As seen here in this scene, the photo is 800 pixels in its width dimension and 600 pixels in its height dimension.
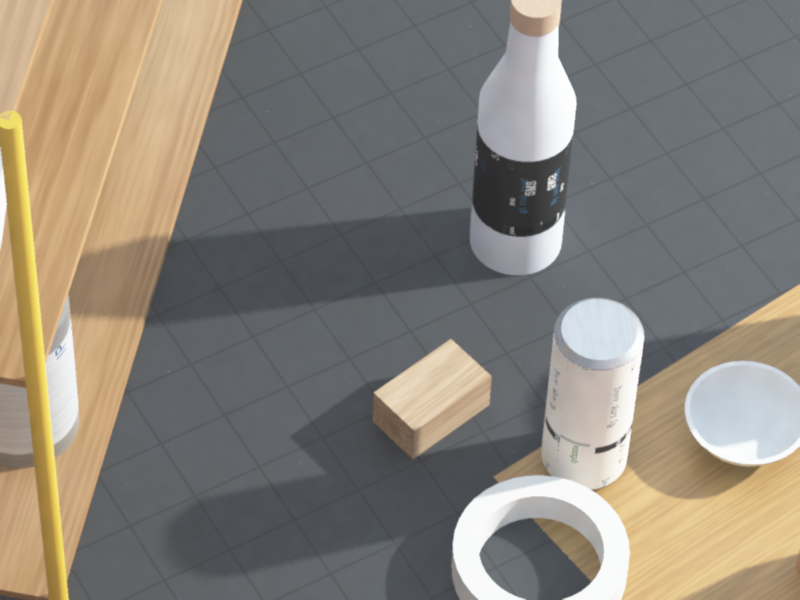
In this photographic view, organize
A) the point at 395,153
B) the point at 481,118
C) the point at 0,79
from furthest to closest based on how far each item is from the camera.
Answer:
the point at 395,153
the point at 481,118
the point at 0,79

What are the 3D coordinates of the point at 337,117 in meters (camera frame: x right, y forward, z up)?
(-0.042, 2.240, 0.122)

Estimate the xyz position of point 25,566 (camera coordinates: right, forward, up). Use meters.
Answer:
(-0.225, 2.011, -0.160)

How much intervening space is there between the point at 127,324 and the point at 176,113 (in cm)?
17.8

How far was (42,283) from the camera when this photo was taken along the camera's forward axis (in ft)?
6.111

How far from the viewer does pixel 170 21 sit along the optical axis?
2.280 meters

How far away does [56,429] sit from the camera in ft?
6.684

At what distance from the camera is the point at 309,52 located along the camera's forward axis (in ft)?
7.463

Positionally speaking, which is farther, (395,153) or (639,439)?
(395,153)

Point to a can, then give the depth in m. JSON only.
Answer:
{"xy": [591, 392], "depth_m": 1.975}

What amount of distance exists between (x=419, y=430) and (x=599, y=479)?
11.4cm

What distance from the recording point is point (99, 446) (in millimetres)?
2065

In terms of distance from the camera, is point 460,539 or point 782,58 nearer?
point 460,539

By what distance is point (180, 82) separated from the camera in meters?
2.247

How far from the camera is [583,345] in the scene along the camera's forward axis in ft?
6.438

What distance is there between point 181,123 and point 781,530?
0.492m

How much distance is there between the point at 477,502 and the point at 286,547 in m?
0.119

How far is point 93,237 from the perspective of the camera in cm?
216.5
